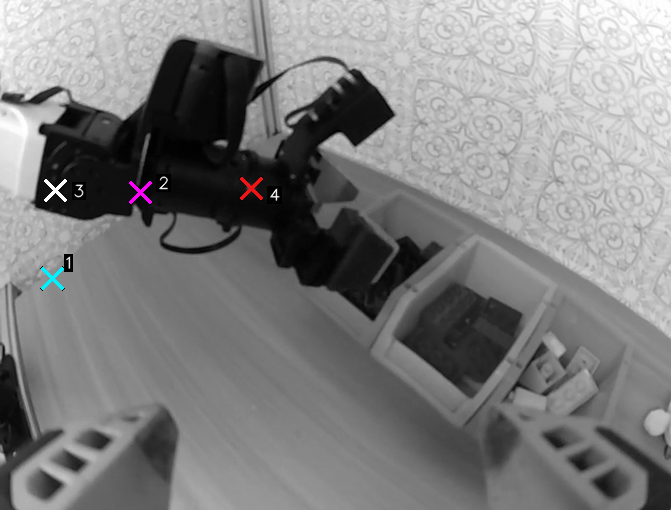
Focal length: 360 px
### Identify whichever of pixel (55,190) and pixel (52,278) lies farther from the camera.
pixel (52,278)

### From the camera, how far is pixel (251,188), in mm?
233 mm

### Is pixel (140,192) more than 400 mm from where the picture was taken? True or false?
false

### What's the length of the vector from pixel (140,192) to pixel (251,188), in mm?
78 mm

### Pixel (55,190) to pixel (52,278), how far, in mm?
462 mm

